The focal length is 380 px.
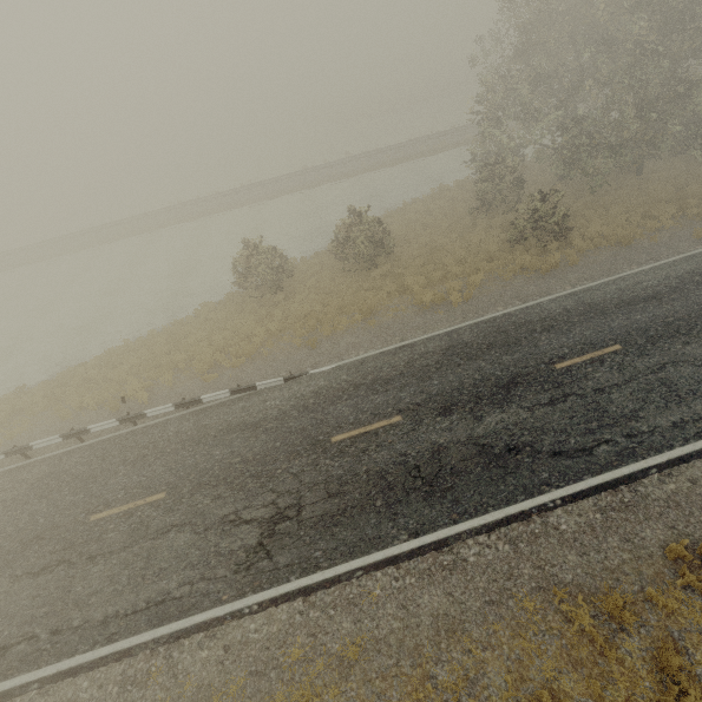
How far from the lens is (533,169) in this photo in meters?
27.4

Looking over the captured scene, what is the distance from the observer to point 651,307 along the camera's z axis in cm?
1319

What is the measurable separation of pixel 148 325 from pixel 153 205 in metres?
34.1

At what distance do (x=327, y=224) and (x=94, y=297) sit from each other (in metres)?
17.5

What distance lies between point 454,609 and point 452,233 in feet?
62.6

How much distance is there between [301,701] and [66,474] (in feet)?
35.1

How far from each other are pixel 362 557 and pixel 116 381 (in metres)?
14.0

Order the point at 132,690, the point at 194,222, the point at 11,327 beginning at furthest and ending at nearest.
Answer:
the point at 194,222 > the point at 11,327 > the point at 132,690

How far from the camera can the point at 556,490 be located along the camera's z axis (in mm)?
9021

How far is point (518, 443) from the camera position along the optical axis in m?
10.1

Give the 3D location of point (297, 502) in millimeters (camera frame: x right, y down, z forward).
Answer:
(-1425, 4056, 10061)

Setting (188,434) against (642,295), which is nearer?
(188,434)

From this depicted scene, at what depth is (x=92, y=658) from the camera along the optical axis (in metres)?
8.19

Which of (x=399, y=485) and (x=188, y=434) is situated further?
(x=188, y=434)

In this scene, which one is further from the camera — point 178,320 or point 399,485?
point 178,320

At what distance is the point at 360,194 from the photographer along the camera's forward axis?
107ft

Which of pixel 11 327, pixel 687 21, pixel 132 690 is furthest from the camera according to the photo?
pixel 11 327

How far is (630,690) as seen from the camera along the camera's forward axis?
6317mm

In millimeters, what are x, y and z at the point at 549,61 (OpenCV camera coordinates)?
(10475, -15267, 20240)

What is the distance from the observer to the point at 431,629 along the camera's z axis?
751 centimetres

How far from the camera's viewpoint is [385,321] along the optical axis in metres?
16.3
